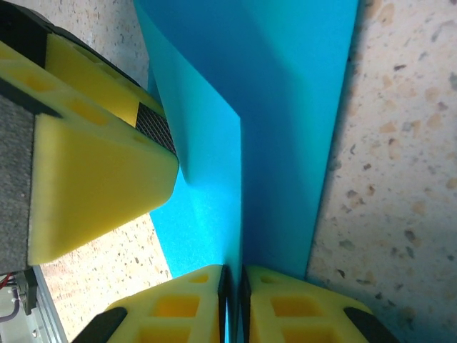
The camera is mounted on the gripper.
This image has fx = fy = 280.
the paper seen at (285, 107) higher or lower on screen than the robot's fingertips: higher
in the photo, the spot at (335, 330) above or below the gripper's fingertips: below
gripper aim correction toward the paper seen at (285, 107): 14 millimetres to the right and 54 millimetres up
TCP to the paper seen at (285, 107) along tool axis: 10 millimetres
